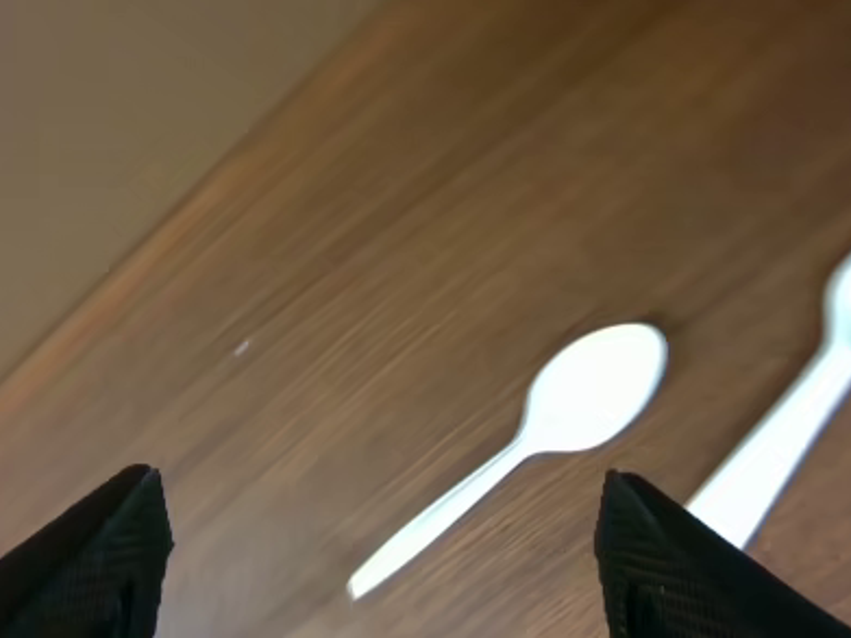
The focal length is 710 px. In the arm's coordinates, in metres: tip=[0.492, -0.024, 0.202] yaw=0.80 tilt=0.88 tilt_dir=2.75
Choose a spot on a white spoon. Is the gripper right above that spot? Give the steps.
White spoon: pixel (593, 386)
Going straight down, the gripper lands at: (604, 514)
Offset right in the picture ≈ 0.001 m
Offset up in the picture ≈ 0.049 m
Picture right, in the arm's axes = (cos(yaw), sin(yaw)) = (cos(0.80), sin(0.80)) = (0.697, 0.717)
Picture up, in the arm's axes = (-sin(yaw), cos(yaw)) = (-0.717, 0.697)
Move = offset right × picture right + offset up × picture up = 0.001 × (0.697, 0.717) + 0.049 × (-0.717, 0.697) = (-0.034, 0.035) m
Goal = tip + move = (0.492, -0.024) + (-0.034, 0.035) = (0.458, 0.011) m
Distance to move = √((-0.034)² + 0.035²) = 0.049 m
Lined up (within 0.02 m)? 0.049 ≥ 0.02, so no
